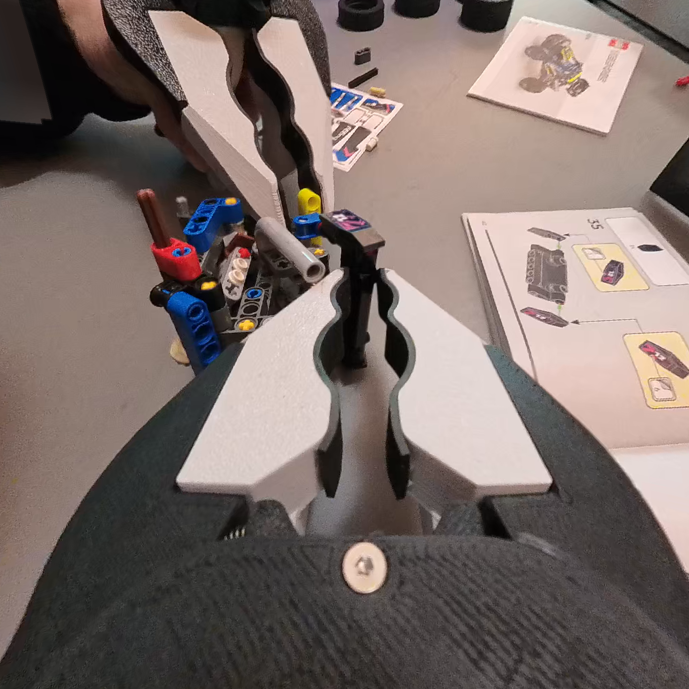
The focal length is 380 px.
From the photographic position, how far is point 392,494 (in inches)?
6.17

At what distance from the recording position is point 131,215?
22.8 centimetres

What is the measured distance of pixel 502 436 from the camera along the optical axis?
0.237 ft

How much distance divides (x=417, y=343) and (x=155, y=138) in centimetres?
26.8

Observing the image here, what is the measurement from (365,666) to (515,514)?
3.0cm

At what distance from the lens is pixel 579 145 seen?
23.7 centimetres

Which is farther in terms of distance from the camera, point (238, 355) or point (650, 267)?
point (650, 267)

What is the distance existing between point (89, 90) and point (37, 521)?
22.5cm

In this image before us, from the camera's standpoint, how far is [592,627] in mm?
47

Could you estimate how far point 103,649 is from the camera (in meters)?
0.05

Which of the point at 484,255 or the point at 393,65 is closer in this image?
the point at 484,255

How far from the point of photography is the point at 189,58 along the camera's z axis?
0.14m

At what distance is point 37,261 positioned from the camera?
8.50 inches

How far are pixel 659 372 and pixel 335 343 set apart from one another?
0.479 feet

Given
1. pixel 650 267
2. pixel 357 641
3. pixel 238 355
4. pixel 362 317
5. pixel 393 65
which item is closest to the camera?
pixel 357 641

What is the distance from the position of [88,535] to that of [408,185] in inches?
8.90

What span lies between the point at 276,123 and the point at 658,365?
0.21 meters

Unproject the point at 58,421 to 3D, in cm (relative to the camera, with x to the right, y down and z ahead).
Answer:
(-12.5, 3.2, 17.7)

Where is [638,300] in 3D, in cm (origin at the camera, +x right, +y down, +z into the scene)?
(14.1, -2.2, 17.1)

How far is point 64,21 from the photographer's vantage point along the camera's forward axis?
0.610 feet

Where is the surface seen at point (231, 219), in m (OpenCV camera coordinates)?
(-0.046, -0.053, 0.154)

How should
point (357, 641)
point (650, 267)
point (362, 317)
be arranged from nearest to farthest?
point (357, 641) < point (362, 317) < point (650, 267)
